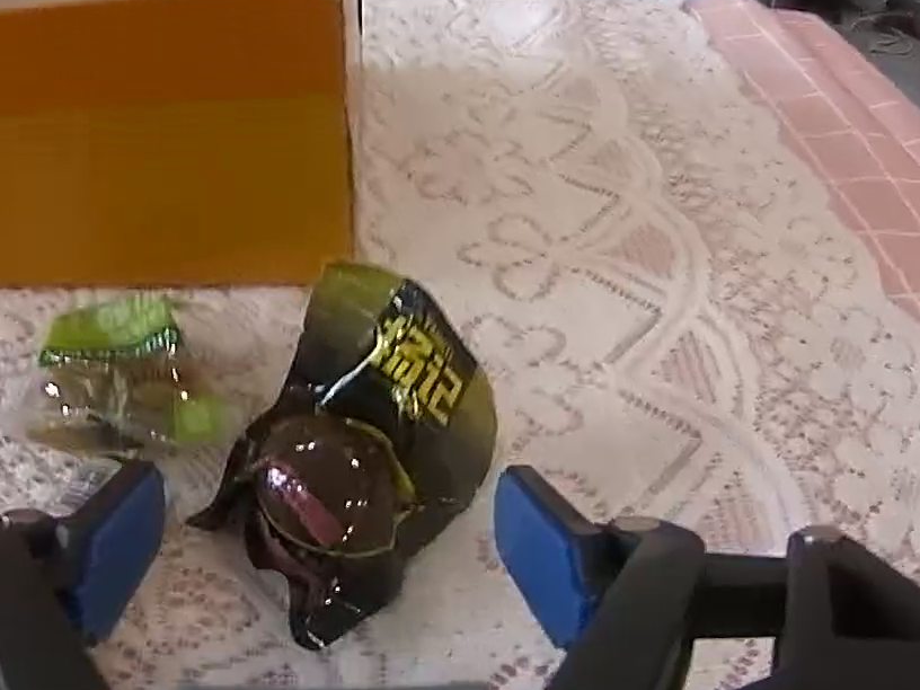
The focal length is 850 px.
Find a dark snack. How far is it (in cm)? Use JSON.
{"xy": [371, 449], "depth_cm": 22.5}
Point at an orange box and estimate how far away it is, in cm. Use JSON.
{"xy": [102, 82], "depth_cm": 27.2}
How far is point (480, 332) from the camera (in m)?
0.301
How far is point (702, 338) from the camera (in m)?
0.289
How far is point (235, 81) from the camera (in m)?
0.272
